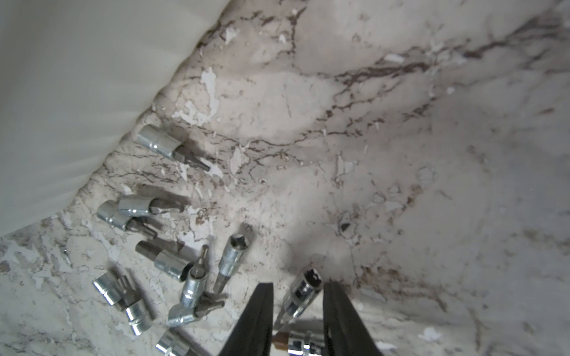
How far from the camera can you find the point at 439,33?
7.0 cm

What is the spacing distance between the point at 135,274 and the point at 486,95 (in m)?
0.192

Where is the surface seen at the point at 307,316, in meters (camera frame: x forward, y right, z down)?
(0.112, 0.011, 0.064)

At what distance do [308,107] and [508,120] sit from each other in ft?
0.219

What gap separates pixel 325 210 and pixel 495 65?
73mm

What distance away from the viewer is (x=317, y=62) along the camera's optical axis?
8.2 centimetres

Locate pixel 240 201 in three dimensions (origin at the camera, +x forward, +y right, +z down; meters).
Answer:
(0.107, -0.021, 0.010)

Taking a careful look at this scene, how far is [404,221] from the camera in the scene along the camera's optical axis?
8.7cm

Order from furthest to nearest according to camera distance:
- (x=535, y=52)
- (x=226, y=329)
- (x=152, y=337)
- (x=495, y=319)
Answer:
1. (x=152, y=337)
2. (x=226, y=329)
3. (x=495, y=319)
4. (x=535, y=52)

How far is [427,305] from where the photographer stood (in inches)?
3.67

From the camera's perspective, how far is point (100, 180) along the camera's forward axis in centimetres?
13.2

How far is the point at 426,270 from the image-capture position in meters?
0.090

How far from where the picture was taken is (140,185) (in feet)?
0.405

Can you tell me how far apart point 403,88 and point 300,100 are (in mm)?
37

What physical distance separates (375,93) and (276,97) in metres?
0.038

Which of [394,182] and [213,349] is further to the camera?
[213,349]

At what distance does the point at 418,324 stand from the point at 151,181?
14.3 cm

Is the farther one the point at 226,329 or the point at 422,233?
the point at 226,329

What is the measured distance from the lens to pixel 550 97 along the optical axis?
0.065 m

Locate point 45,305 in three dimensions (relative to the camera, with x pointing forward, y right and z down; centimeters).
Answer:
(18.1, -18.4, 9.1)

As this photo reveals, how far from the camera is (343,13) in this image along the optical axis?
0.250 ft

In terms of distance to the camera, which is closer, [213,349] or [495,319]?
[495,319]

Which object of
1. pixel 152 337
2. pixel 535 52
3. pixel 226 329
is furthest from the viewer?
pixel 152 337
